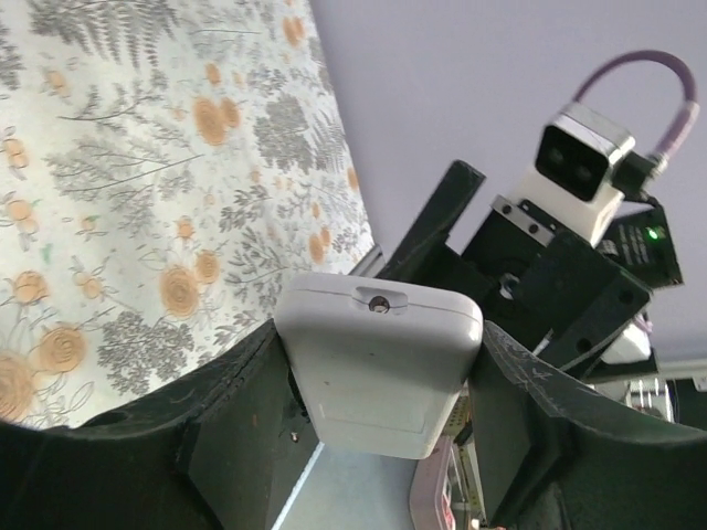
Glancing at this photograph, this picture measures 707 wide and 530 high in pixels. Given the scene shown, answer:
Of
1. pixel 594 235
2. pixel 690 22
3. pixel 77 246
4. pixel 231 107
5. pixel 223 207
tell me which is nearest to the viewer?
pixel 594 235

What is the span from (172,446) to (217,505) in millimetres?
22

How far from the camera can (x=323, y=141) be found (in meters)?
0.70

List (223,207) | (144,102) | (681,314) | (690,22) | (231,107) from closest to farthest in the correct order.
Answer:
(144,102) → (223,207) → (231,107) → (690,22) → (681,314)

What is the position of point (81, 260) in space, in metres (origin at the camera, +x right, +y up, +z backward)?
(-0.170, 0.003, -0.310)

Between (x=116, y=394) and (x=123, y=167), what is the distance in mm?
159

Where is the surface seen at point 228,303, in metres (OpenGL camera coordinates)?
(-0.112, -0.035, -0.438)

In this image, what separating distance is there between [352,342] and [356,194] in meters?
0.69

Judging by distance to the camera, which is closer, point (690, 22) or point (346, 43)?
point (690, 22)

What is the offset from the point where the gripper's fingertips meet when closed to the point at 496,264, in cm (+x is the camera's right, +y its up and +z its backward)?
(7.9, 2.1, -14.1)

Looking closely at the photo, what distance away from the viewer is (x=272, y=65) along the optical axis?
0.60 meters

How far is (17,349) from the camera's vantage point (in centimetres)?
26.6

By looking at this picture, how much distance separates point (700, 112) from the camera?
25.43 inches

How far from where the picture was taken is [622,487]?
0.164ft

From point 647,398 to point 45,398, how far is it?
1.04m

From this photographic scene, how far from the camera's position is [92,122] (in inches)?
13.25

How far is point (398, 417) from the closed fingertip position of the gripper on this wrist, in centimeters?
3.6

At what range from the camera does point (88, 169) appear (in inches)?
12.88

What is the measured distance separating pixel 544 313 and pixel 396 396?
151 mm

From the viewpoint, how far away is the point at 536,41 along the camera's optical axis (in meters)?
0.69

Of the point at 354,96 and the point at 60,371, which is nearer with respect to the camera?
the point at 60,371

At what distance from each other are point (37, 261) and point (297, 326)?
233mm

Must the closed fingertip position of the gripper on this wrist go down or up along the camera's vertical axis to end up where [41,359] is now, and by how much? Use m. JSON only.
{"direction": "down", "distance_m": 0.032}

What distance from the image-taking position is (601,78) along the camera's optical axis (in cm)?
67.2

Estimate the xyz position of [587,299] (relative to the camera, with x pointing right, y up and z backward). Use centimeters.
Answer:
(12.7, -1.9, -24.7)

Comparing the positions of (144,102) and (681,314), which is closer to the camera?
(144,102)

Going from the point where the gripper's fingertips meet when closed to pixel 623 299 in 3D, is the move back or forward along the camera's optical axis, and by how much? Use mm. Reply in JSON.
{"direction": "forward", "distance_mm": 84}
